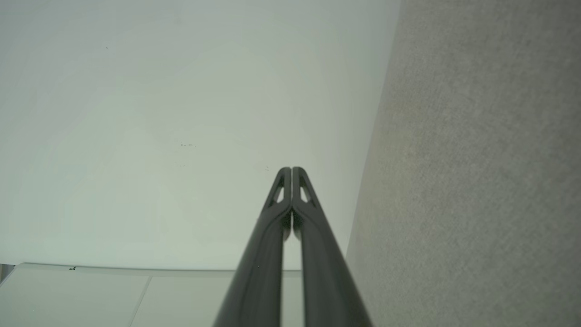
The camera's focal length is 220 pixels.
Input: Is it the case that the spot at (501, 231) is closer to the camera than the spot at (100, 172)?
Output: Yes.
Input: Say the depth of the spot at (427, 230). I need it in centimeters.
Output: 21.2 cm.
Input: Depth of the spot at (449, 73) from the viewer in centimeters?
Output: 18.2 cm.
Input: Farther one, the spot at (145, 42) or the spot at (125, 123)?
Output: The spot at (125, 123).
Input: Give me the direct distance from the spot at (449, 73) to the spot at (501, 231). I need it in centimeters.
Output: 12.8 cm.
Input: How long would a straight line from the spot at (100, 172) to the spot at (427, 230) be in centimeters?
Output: 89.1 cm.
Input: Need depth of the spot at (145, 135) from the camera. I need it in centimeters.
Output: 63.9 cm.
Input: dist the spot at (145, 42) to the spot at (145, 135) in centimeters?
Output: 25.2 cm.
